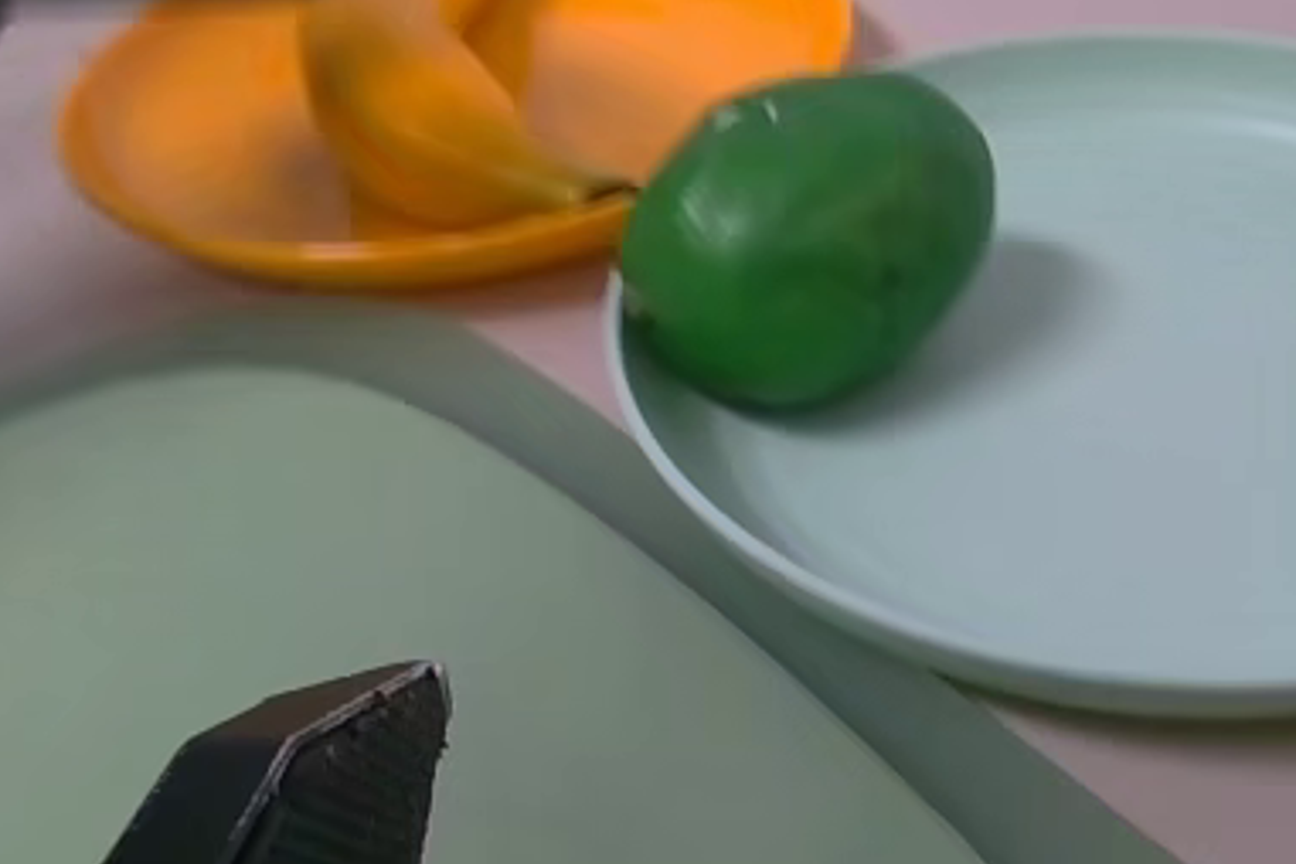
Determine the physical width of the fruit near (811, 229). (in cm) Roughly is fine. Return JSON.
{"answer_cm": 7}
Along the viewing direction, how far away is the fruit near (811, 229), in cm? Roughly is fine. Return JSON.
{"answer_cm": 23}
